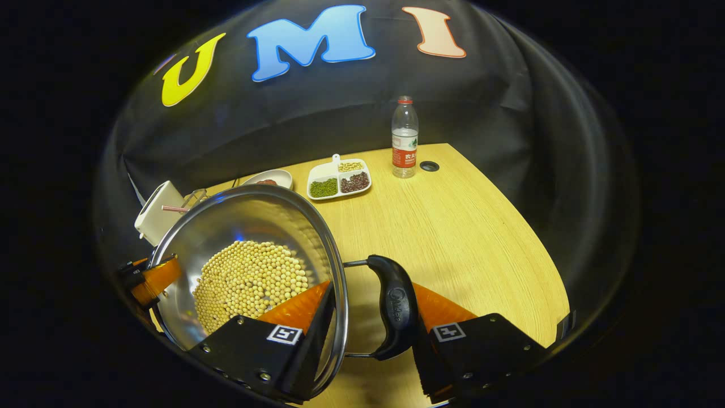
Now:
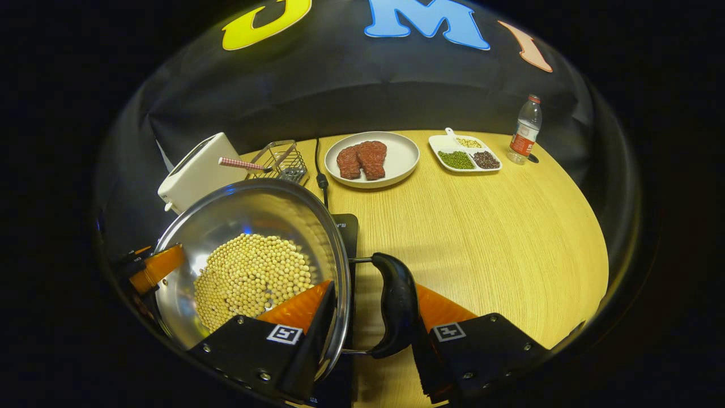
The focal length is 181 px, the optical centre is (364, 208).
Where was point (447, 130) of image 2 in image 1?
[334, 157]
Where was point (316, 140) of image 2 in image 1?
[234, 181]
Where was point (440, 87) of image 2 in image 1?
[321, 117]
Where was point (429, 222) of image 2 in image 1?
hidden
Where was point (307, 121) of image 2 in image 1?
[226, 165]
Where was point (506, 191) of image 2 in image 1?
[367, 211]
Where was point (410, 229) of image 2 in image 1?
hidden
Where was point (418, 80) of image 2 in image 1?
[299, 115]
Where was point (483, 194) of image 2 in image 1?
[337, 218]
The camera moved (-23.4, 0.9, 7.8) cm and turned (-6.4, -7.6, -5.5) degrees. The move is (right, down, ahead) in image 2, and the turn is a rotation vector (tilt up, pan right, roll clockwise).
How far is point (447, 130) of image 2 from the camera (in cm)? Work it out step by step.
In image 1: (334, 157)
Lens distortion: too large to triangulate
Depth: about 42.9 cm
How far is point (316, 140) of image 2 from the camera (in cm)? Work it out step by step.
In image 1: (234, 181)
Lens distortion: too large to triangulate
Depth: about 48.8 cm
